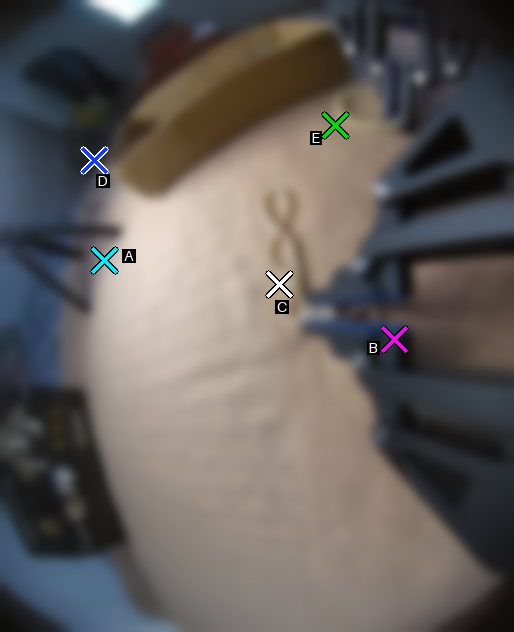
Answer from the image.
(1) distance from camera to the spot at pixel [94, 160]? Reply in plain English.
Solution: Looks like 149.0 cm.
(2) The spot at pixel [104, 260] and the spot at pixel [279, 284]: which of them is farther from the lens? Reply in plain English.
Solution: The spot at pixel [104, 260] is more distant.
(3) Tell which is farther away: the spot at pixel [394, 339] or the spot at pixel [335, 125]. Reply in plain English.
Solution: The spot at pixel [335, 125] is more distant.
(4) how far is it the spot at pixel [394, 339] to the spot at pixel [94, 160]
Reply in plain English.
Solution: Somewhere around 242.0 cm.
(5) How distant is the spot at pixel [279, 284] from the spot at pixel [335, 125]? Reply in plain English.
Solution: roughly 13.4 cm
